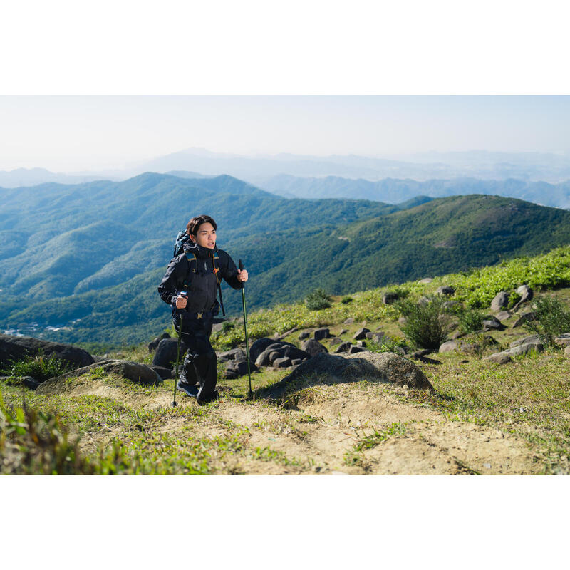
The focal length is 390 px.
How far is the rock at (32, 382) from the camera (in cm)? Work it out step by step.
Endpoints: (21, 377), (38, 386)
True size ≈ 34.8 cm
Size in pixels = sqrt((38 - 21)^2 + (386 - 377)^2) = 19 px
Distance from the camera = focal length * true size / size in pixels = 390 * 34.8 / 19 = 714.3 cm
